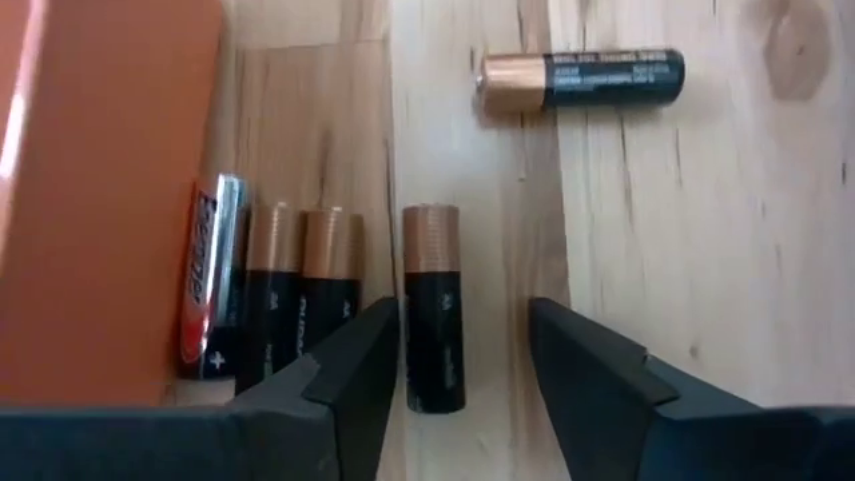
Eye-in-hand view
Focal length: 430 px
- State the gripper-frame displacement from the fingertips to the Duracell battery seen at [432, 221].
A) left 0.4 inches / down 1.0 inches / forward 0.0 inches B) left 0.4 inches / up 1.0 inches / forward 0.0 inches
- B)
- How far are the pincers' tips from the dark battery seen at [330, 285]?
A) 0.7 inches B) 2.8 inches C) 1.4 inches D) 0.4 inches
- C)
